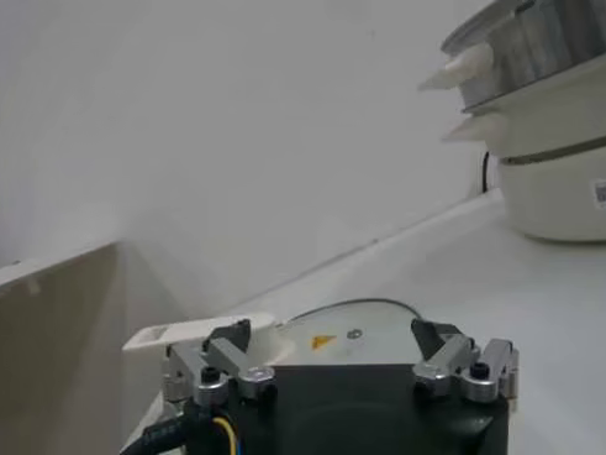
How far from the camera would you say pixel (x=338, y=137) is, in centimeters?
About 69.7 centimeters.
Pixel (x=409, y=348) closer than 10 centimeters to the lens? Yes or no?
No.
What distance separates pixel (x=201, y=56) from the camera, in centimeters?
About 68.4 centimeters.
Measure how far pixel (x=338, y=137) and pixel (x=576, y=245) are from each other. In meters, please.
About 0.421 meters.
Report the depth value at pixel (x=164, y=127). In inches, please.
About 27.8 inches.
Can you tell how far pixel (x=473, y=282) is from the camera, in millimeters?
About 387 millimeters.
